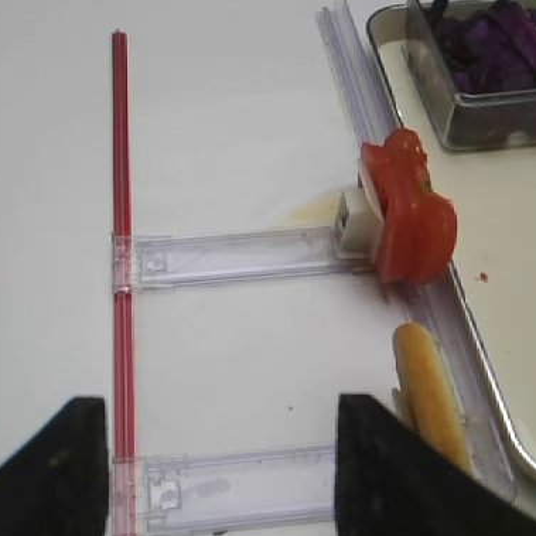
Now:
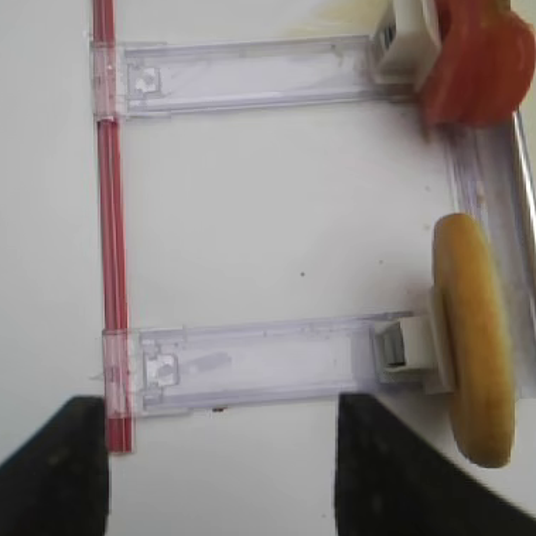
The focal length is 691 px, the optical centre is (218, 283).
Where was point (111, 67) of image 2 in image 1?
[127, 253]
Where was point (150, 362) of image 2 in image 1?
[154, 487]
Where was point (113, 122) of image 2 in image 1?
[128, 293]
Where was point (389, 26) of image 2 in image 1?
[344, 214]
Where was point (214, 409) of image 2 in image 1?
[214, 532]
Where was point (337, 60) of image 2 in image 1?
[308, 244]
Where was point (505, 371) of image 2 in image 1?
[456, 429]
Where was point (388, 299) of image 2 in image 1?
hidden
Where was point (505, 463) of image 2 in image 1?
hidden
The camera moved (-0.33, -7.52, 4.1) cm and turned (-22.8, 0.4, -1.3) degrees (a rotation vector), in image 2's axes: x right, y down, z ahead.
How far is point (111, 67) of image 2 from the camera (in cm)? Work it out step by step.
In image 1: (127, 253)
Lens distortion: small
Corrected for the turn = (127, 253) rotated by (22.8, -0.4, 1.3) degrees = (116, -46)
Disparity in y = -46 - 67 = -113 px
Pixels from centre = -46 - 283 = -329 px
Depth = (focal length × move down - pixels from centre × move ahead) / disparity = (691 × (-7.52) - (-329) × 4.1) / (-113) = (-5196.32 - (-1348.9)) / (-113) = -3847.42 / (-113) = 34.0 cm
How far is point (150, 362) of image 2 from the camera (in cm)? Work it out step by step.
In image 1: (154, 487)
Lens distortion: small
Corrected for the turn = (154, 487) rotated by (22.8, -0.4, 1.3) degrees = (150, 205)
Disparity in y = 205 - 362 = -157 px
Pixels from centre = 205 - 283 = -78 px
Depth = (focal length × move down - pixels from centre × move ahead) / disparity = (691 × (-7.52) - (-78) × 4.1) / (-157) = (-5196.32 - (-319.8)) / (-157) = -4876.52 / (-157) = 31.1 cm
